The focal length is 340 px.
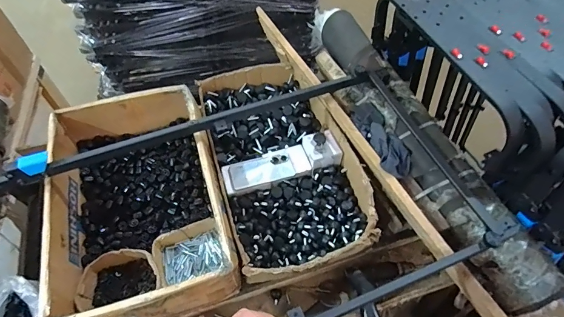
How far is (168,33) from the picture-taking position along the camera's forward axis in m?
1.47

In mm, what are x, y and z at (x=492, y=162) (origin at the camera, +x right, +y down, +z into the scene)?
(423, 7, 693)

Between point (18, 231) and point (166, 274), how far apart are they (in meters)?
0.60

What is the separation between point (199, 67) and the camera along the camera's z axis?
1615mm

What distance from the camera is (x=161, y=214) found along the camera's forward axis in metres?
0.86

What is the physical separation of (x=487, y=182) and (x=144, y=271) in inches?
30.57

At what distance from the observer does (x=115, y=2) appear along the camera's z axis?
52.13 inches

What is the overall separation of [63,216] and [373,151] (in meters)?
0.70

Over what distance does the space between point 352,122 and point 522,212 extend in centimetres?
40.5

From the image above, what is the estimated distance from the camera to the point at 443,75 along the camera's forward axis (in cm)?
126.5

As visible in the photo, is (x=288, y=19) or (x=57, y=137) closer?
(x=57, y=137)

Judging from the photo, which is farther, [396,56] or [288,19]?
[288,19]

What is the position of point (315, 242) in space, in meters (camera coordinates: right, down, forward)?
(0.078, 0.197, 0.801)

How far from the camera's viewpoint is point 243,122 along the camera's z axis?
3.221 feet

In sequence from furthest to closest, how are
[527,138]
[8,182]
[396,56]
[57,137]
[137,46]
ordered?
[137,46] > [396,56] > [57,137] > [8,182] > [527,138]

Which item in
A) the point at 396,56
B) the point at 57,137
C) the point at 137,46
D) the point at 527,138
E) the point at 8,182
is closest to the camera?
the point at 527,138

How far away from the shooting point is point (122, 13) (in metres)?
1.37

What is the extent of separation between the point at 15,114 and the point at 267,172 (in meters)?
0.82

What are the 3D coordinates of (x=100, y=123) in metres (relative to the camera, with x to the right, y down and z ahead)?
(-0.481, -0.093, 0.901)

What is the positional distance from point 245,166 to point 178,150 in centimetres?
20.3

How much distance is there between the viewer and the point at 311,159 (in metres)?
0.88

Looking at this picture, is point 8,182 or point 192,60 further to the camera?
point 192,60

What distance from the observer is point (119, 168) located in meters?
0.92
